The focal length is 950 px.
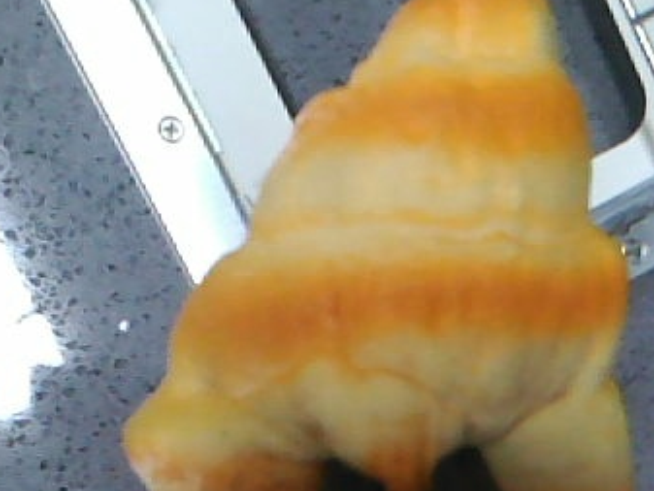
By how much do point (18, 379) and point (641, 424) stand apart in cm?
17.9

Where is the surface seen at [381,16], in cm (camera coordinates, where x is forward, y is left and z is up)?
(27.3, -1.6, 6.5)

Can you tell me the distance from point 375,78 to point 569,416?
0.159 ft

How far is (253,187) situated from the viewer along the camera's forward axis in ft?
0.774

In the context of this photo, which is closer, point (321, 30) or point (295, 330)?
point (295, 330)

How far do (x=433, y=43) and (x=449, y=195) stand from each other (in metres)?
0.021

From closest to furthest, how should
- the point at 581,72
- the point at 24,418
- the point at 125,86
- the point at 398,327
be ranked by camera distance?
the point at 398,327 → the point at 125,86 → the point at 24,418 → the point at 581,72

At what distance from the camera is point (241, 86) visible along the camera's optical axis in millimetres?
237

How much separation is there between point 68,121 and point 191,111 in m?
0.043

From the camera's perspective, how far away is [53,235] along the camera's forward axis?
0.846 feet

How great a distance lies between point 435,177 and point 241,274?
2.7 centimetres

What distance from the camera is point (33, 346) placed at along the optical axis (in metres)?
0.256

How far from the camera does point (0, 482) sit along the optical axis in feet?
0.835

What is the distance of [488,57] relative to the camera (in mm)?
115

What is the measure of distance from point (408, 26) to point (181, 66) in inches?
4.89

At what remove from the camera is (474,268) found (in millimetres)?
107

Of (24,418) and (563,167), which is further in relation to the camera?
(24,418)

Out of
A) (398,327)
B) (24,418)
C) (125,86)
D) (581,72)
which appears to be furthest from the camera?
(581,72)

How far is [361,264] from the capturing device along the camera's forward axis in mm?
108

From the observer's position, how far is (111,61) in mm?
233

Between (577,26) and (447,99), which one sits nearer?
(447,99)

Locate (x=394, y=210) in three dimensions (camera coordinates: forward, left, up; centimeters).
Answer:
(11.0, -0.8, 0.4)

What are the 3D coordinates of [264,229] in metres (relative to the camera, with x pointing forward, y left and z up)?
(0.121, 0.008, 0.002)
